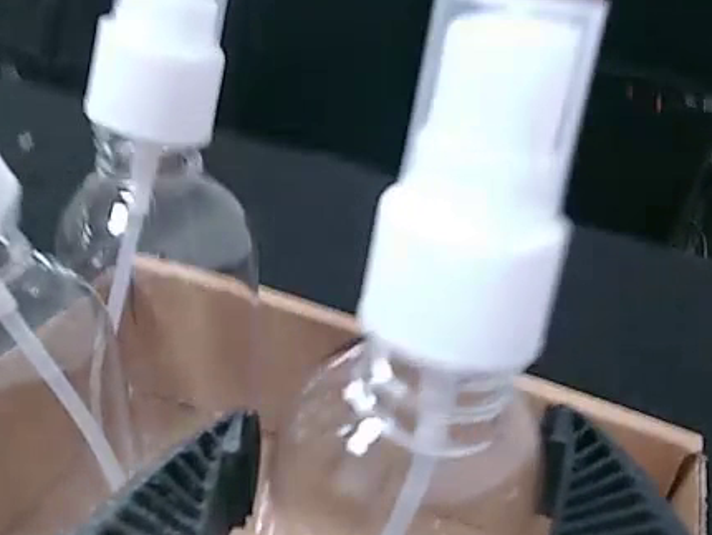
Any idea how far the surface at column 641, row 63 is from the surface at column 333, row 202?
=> My estimate is 137.4 centimetres.
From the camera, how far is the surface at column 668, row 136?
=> It's 162.9 centimetres away.
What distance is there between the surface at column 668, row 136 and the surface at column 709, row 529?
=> It comes to 155.2 centimetres.
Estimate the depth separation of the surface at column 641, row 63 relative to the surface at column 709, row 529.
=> 131.8 centimetres behind.
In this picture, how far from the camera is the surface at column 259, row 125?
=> The camera is 64.3 centimetres from the surface at column 259, row 125.
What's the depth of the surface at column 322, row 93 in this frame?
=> Depth: 64.9 centimetres.
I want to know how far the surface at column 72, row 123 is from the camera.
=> It's roughly 40.9 centimetres from the lens.
